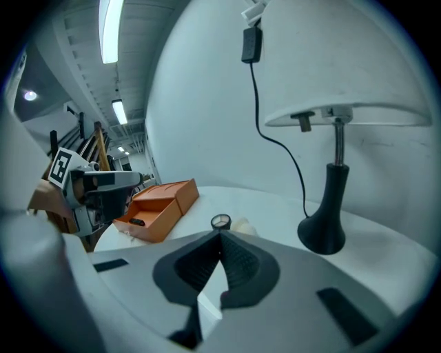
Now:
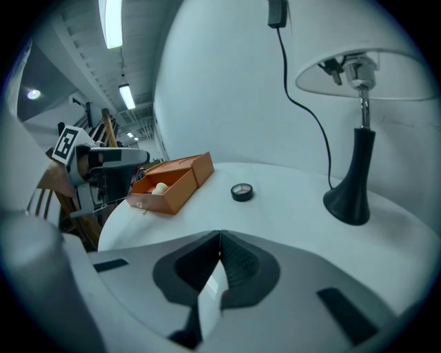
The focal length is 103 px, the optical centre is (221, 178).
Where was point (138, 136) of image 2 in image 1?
[129, 150]
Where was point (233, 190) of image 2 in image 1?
[212, 222]
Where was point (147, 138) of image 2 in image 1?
[137, 153]
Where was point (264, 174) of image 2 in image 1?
[244, 201]
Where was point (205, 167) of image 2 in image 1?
[190, 194]
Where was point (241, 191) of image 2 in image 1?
[220, 222]
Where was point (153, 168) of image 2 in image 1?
[140, 193]
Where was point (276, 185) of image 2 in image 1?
[254, 213]
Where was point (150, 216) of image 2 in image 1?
[138, 244]
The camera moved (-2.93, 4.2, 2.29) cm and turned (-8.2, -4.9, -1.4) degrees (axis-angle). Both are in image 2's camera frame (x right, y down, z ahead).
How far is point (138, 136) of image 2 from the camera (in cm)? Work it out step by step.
Match in image 1: (129, 150)
Lens distortion: too large to triangulate
Depth ≈ 349.9 cm
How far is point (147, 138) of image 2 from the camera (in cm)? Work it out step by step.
Match in image 1: (137, 153)
Lens distortion: too large to triangulate
Depth ≈ 365.9 cm
